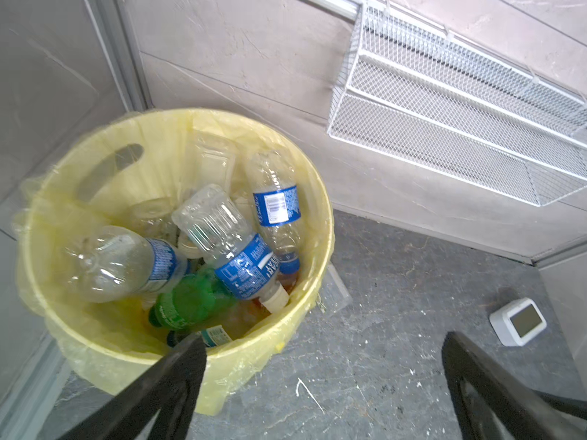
The bin near (x=121, y=167) is where the blue label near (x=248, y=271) has to end up. Which way does it move, left or right?
=> Left
To get to the bin near (x=121, y=167), does the blue label need to travel up or down in the frame?
=> Up
Can you tell me whether the white cap near (x=187, y=252) is within 8 inches of the gripper's fingertips in a straight line? Answer yes or no.
=> No
Moving forward 4.6 inches, would the gripper's fingertips stop short of the blue label? Answer yes or no.
=> Yes
